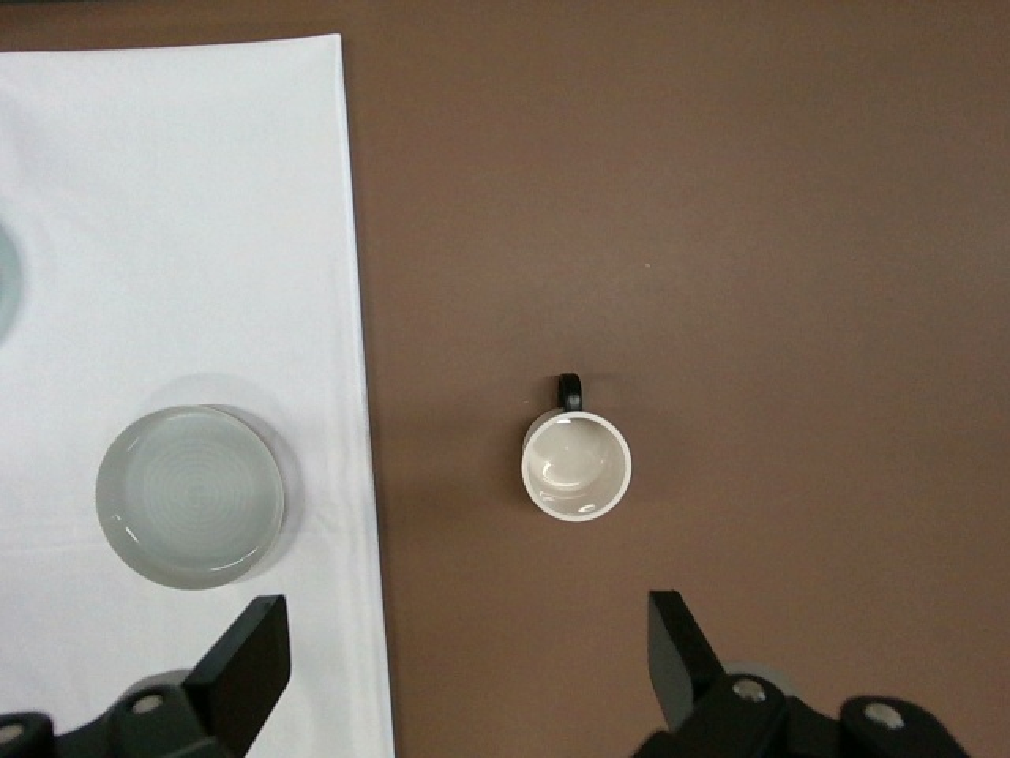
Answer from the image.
viewer distance to the gray plate at (x=191, y=498)	60.5 cm
width of the gray plate at (x=191, y=498)	18.5 cm
the mug at (x=576, y=465) depth estimate	60.6 cm
